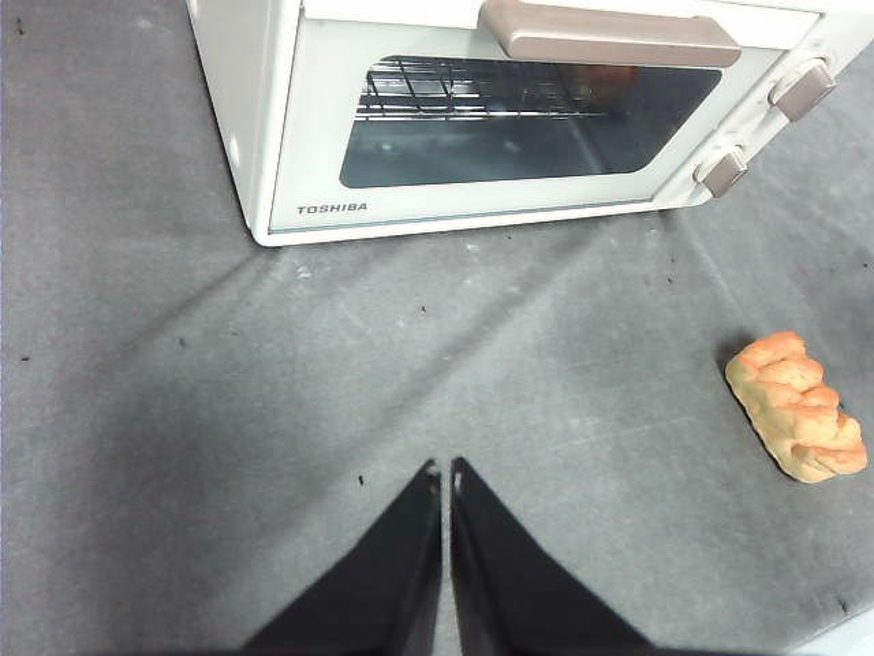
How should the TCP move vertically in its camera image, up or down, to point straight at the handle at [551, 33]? up
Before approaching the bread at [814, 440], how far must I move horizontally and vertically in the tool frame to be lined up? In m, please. 0.243 to the right, then 0.143 down
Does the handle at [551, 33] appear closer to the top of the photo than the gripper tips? yes
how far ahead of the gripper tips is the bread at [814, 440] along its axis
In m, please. 0.246
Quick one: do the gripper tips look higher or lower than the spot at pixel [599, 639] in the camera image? higher
